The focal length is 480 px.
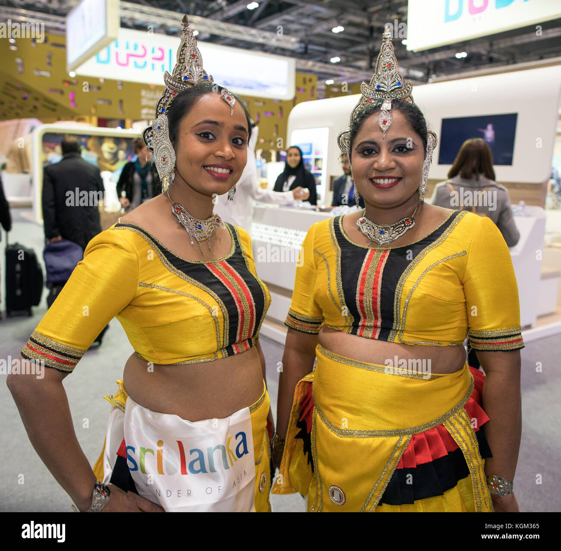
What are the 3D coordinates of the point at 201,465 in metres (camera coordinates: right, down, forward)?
(-0.19, 0.45, 1.14)

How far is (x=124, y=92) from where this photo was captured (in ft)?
35.8

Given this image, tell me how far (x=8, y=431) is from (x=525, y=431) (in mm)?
3044

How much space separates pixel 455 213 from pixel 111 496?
3.67 feet

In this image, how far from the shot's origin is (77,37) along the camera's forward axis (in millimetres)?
5523

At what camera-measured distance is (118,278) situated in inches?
41.0

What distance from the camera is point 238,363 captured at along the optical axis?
125cm

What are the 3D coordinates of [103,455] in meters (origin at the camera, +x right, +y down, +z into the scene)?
(-0.49, 0.50, 1.33)

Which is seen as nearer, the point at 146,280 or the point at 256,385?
the point at 146,280

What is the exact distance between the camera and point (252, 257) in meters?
1.42

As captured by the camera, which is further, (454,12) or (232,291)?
(454,12)

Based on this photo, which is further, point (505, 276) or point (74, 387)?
point (74, 387)

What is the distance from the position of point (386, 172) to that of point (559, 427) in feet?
8.36

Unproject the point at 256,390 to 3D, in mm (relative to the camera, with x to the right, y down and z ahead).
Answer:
(-66, 314, 1300)

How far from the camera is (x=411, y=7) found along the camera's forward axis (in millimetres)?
3322

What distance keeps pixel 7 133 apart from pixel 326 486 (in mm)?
14405

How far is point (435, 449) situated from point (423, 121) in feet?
2.80

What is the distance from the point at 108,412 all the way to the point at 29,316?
2341 millimetres

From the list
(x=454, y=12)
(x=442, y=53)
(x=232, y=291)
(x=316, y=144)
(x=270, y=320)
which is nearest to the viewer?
(x=232, y=291)

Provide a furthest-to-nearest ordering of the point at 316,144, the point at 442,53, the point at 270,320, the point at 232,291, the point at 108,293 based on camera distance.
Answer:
1. the point at 442,53
2. the point at 316,144
3. the point at 270,320
4. the point at 232,291
5. the point at 108,293

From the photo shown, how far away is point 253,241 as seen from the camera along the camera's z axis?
15.8ft

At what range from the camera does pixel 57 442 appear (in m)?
1.03

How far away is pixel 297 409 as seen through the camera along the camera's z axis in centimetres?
151
